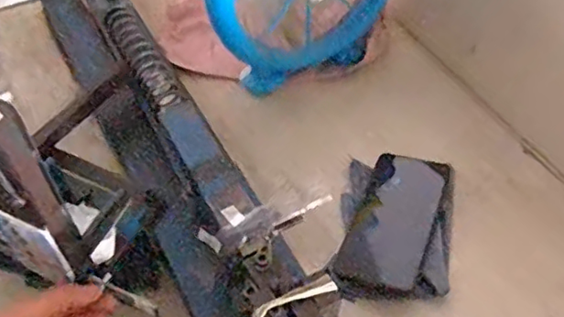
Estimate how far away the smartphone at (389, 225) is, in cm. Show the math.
Edges: (414, 158), (366, 285)
Physical span across the line of sight ≈ 13.2 cm
Apparent span = √((414 - 366)² + (285 - 158)²) = 136 px
Focal length ≈ 580 px
Distance from the camera = focal length · physical span / apparent span = 580 · 13.2 / 136 = 56.3 cm
